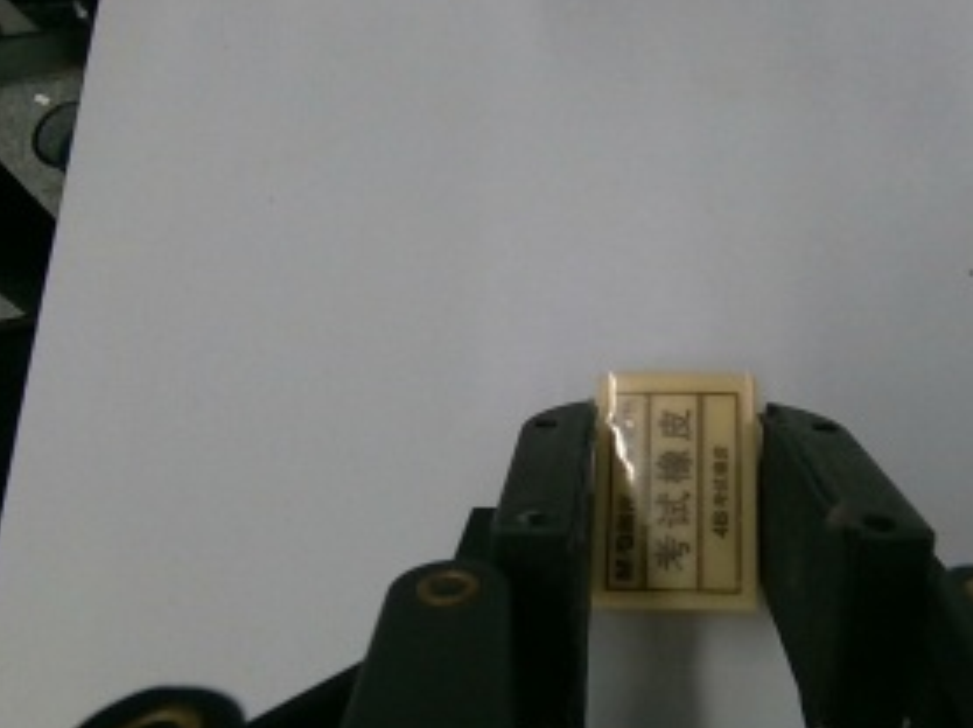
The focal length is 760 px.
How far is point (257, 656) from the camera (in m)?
0.116
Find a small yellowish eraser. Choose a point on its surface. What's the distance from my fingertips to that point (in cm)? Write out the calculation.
Where the fingertips would meet: pixel (661, 453), depth ≈ 11.2 cm
Small yellowish eraser: pixel (677, 435), depth ≈ 8.9 cm
Forward = object depth − fingertip depth = 8.9 − 11.2 = -2.3 cm
Right of the fingertips ≈ 0.0 cm
Down from the fingertips ≈ -0.3 cm
Straight-line distance = √(forward² + right² + down²) = √((-2.3)² + 0.0² + (-0.3)²) = 2.3 cm
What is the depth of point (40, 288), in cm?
40.1
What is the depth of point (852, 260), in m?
0.124
